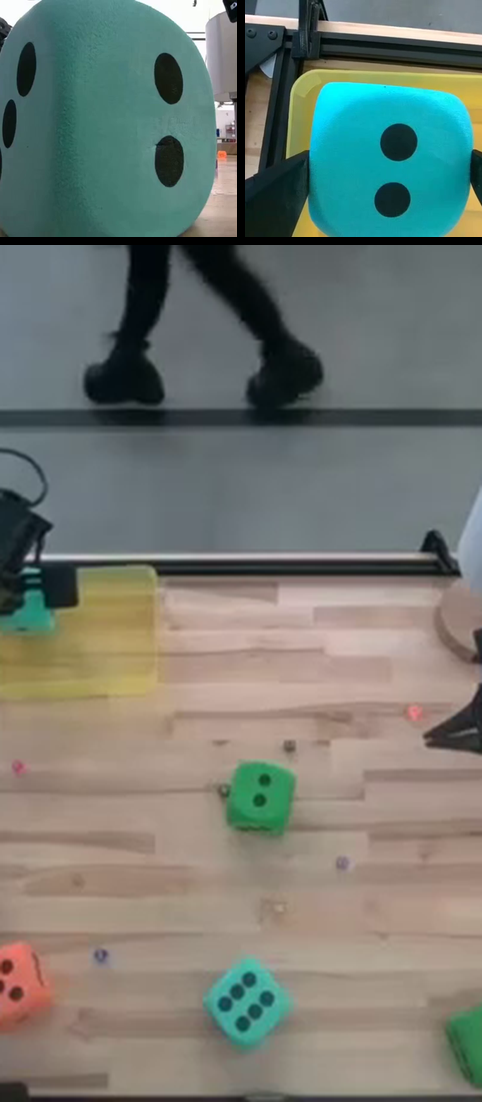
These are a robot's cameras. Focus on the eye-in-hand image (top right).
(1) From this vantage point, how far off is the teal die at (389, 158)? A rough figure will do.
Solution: 10 cm
